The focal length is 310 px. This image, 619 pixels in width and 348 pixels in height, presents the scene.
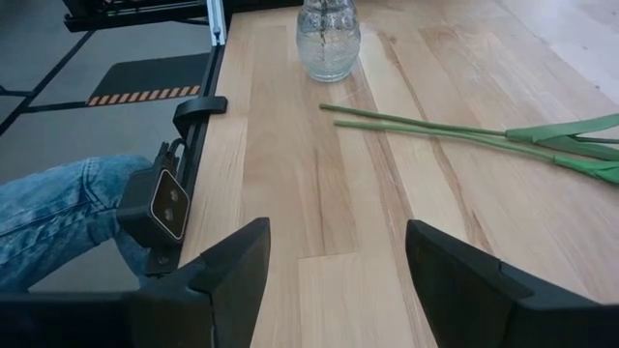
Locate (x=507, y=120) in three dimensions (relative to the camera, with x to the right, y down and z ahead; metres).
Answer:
(0.196, -0.055, 0.310)

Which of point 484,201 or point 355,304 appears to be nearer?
point 355,304

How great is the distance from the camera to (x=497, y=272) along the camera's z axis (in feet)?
0.225

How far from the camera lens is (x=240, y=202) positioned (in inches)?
10.66

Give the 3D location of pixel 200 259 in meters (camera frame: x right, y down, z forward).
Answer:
(-0.025, 0.019, 0.072)

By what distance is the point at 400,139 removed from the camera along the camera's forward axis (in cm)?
30.5

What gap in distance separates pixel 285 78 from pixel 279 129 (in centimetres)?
9.4

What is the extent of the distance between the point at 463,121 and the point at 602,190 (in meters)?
0.123

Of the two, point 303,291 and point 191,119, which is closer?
point 303,291

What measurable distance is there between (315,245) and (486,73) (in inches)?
11.51

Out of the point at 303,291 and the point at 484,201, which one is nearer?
the point at 303,291

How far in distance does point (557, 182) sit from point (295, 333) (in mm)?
243

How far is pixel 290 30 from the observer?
472mm

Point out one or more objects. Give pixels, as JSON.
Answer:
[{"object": "clear glass vase", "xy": [329, 41]}]

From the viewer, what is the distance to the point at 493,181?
26.3cm

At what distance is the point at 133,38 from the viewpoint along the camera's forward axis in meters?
2.441

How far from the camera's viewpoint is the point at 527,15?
0.442 m

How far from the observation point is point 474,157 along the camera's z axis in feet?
0.927
